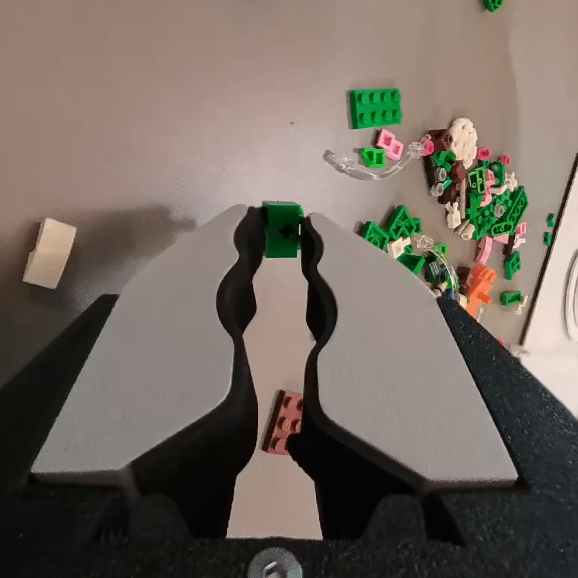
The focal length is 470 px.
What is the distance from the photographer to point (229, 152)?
0.159m

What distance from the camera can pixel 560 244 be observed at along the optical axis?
381 mm

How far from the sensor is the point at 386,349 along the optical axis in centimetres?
8.4

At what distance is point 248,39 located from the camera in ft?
0.514

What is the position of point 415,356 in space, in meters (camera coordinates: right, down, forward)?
(0.022, 0.011, 0.082)

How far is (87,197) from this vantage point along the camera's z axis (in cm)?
12.9

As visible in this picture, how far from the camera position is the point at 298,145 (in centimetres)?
18.0

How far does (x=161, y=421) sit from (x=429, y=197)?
0.212 m

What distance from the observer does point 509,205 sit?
12.01 inches

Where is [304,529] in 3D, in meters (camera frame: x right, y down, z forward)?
(0.006, 0.103, 0.216)

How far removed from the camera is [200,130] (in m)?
0.150

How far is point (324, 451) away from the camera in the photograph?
0.073 m

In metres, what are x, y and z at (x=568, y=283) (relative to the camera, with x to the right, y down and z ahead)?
(0.234, -0.008, 0.401)
